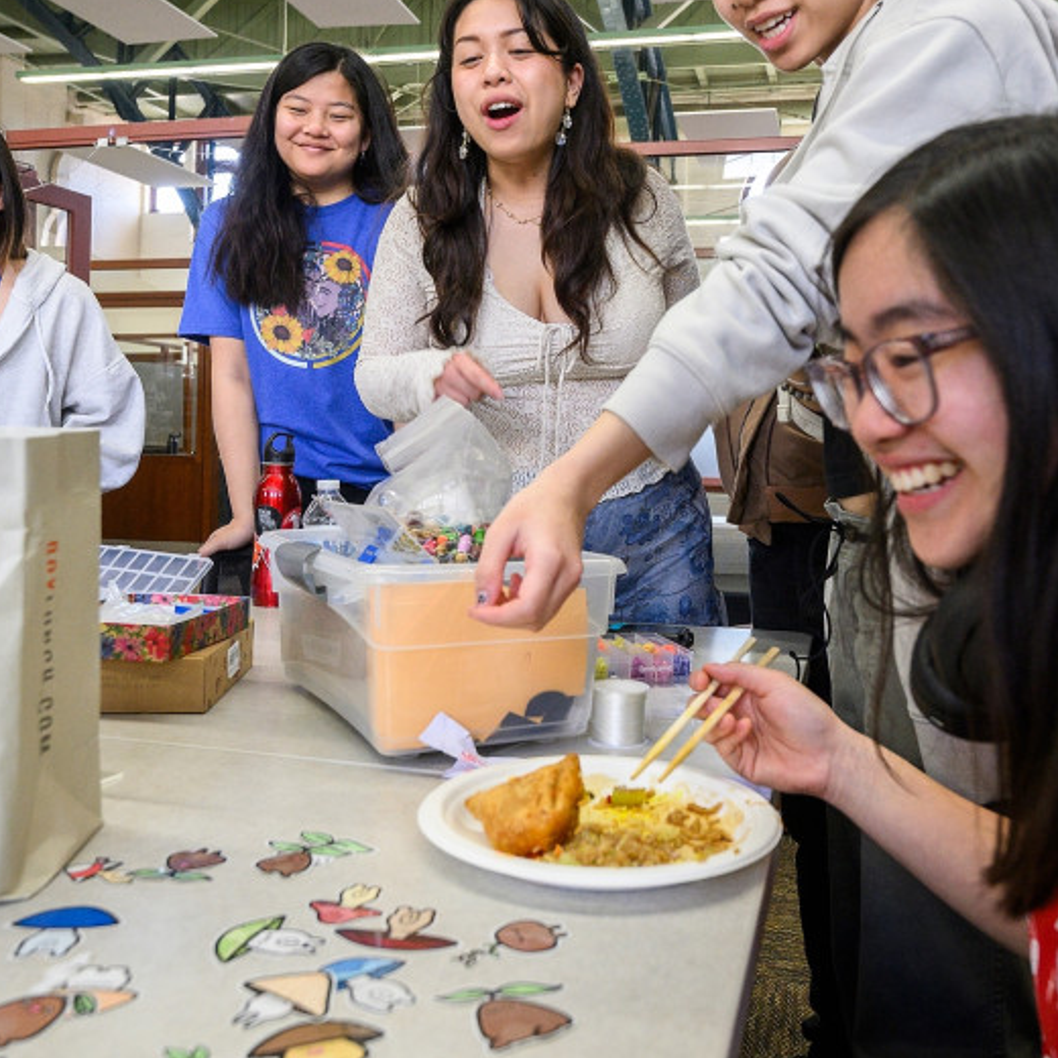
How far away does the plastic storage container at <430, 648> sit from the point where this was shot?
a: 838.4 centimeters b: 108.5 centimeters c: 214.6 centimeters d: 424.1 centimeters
b
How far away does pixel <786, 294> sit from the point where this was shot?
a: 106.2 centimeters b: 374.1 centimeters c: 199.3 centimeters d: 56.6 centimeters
a
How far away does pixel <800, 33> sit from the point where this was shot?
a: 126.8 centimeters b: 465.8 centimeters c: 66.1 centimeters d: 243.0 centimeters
a
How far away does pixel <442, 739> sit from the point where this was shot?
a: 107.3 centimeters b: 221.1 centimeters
a
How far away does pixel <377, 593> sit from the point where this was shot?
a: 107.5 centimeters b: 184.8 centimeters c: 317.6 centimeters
a
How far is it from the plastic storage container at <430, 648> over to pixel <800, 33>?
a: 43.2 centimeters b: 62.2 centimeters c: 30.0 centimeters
b
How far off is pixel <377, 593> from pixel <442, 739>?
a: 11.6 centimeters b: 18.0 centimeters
a
